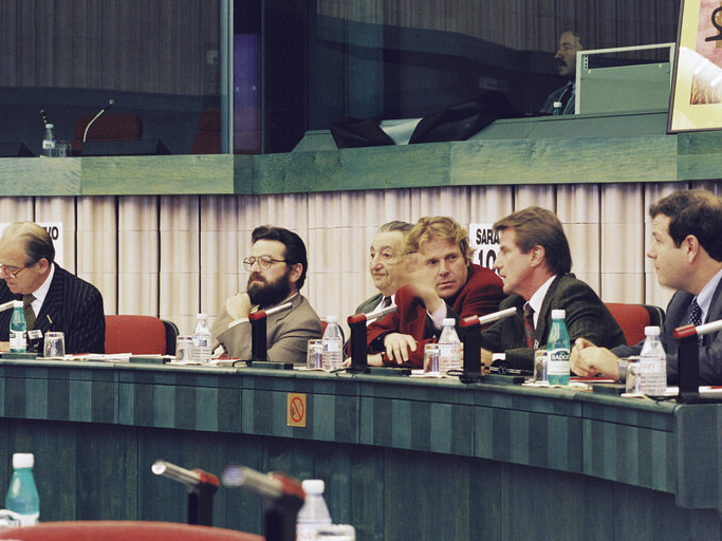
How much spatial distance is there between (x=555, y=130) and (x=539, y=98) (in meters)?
1.23

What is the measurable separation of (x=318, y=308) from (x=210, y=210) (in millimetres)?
1088

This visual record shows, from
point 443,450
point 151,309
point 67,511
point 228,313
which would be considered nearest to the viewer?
point 443,450

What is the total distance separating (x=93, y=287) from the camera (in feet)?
34.3

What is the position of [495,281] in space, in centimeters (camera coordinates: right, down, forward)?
(49, 4, 913)

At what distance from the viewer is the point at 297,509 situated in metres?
3.18

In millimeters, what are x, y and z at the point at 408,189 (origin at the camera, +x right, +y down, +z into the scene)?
(240, -409, 12533)

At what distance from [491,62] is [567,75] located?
92 cm

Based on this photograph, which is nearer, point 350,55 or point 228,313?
point 228,313

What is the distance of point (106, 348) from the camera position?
11135 mm

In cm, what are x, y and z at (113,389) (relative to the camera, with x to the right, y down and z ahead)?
(-90, 43, 898)

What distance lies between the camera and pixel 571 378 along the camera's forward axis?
294 inches

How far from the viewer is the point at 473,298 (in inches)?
356

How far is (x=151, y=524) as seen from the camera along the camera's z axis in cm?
390

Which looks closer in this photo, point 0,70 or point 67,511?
point 67,511

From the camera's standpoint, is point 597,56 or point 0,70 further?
point 0,70

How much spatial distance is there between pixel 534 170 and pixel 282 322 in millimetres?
2389

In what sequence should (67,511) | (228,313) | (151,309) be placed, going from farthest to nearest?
(151,309) → (228,313) → (67,511)

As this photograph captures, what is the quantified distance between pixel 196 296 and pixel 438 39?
1994 mm

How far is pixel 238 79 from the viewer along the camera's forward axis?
14.2 meters

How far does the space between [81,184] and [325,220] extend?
1.52 metres

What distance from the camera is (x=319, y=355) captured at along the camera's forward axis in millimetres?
8531

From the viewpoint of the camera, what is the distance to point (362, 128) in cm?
1328
